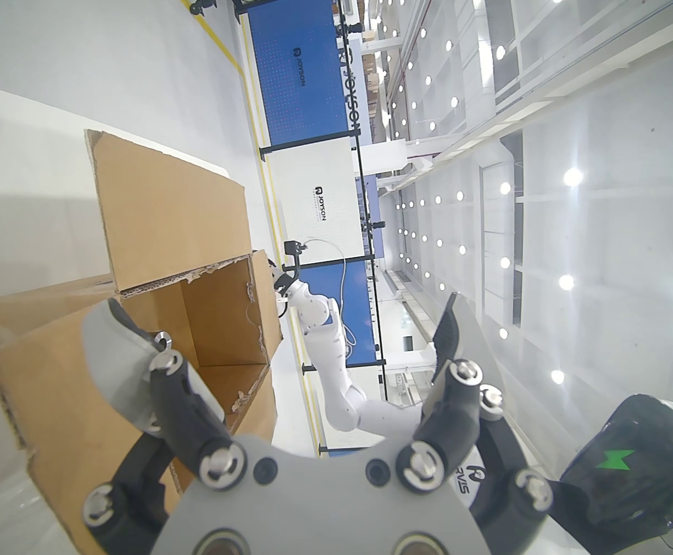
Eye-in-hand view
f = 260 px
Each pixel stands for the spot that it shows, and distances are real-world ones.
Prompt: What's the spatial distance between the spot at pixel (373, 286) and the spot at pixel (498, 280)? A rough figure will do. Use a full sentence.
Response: The vector from the spot at pixel (373, 286) to the spot at pixel (498, 280) has a length of 3.3 meters.

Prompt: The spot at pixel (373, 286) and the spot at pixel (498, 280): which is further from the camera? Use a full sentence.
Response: From the camera's viewpoint, the farther of the spot at pixel (373, 286) and the spot at pixel (498, 280) is the spot at pixel (498, 280).

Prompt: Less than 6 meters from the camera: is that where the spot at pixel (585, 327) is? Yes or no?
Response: yes

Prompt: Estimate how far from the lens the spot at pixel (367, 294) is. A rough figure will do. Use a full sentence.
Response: In this image, the depth of the spot at pixel (367, 294) is roughly 3.3 meters.

